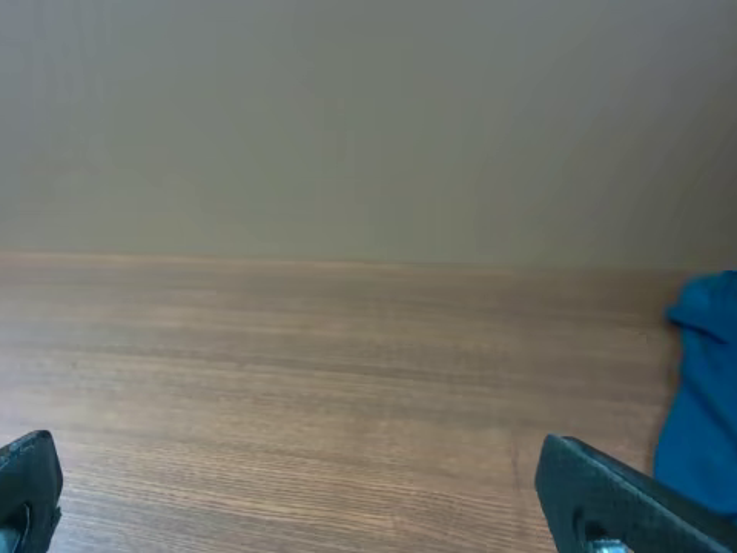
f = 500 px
To get my fingers lined up with the blue garment near (733, 440), which way and how far do I move sideways? [meters] No need to be exact. Reply in plain English.
In the left-right direction, the blue garment near (733, 440) is displaced from the claw by 0.27 m to the right.
Does the TCP fall short of the blue garment near (733, 440) after 0.43 m along its heading? (yes/no)
no
